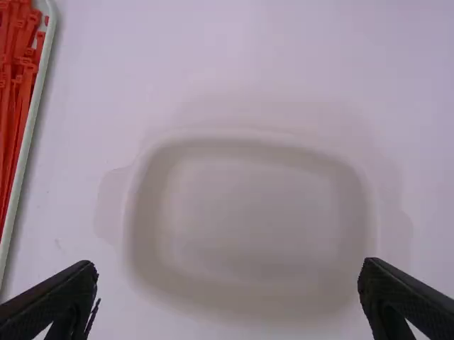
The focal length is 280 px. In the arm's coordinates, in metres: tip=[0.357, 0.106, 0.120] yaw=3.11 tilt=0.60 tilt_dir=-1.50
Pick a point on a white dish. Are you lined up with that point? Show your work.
White dish: pixel (248, 213)
Going straight down, the gripper lands at: (242, 237)
Error right in the picture ≈ 0.005 m
Error up in the picture ≈ 0.021 m
Picture right, in the arm's axes = (cos(yaw), sin(yaw)) = (cos(3.11), sin(3.11)) = (-1.000, 0.032)
Picture up, in the arm's axes = (-sin(yaw), cos(yaw)) = (-0.032, -1.000)
Move = error right × picture right + error up × picture up = 0.005 × (-1.000, 0.032) + 0.021 × (-0.032, -1.000) = (-0.006, -0.021) m
Goal = tip + move = (0.357, 0.106) + (-0.006, -0.021) = (0.351, 0.085) m
Distance to move = √((-0.006)² + (-0.021)²) = 0.022 m
Lined up (within 0.02 m)? 0.022 ≥ 0.02, so no
